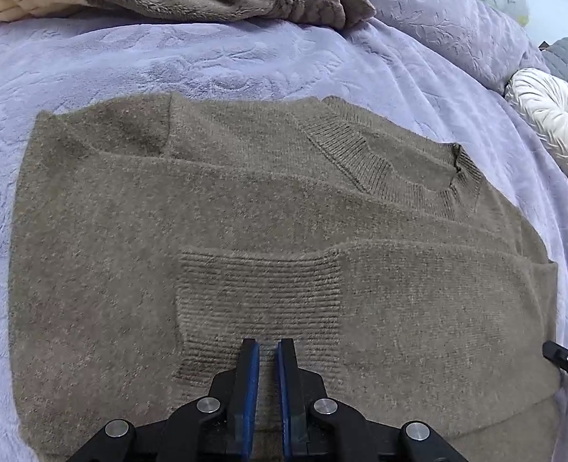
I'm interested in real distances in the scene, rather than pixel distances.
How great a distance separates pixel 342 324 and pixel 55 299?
0.402ft

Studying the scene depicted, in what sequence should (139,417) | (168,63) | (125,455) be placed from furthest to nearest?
(168,63) > (139,417) > (125,455)

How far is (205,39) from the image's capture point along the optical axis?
20.5 cm

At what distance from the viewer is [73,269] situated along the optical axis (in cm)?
9.7

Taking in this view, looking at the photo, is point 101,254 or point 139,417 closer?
point 139,417

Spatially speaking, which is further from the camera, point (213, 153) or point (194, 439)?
point (213, 153)

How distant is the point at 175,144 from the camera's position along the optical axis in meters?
0.138

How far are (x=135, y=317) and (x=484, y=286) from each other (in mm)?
200

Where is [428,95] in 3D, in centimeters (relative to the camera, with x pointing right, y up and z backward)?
(16.8, 16.3, -29.1)

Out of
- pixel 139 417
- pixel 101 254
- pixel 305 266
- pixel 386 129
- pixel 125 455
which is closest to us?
pixel 125 455

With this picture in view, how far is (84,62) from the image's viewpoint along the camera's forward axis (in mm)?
153

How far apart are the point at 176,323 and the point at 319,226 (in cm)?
7.8

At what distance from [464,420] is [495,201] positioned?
19.4 centimetres

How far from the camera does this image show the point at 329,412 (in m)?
0.067

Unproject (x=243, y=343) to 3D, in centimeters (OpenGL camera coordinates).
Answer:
(-1.5, -4.1, -10.3)

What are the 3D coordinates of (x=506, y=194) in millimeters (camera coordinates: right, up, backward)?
(252, 50, -265)

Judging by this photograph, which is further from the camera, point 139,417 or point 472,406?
point 472,406

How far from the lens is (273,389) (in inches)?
4.08

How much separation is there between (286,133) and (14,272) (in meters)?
0.156

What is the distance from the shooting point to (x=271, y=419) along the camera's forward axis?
0.321 ft

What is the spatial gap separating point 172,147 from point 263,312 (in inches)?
3.63

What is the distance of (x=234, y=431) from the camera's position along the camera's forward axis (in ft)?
0.203

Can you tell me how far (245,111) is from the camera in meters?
0.166
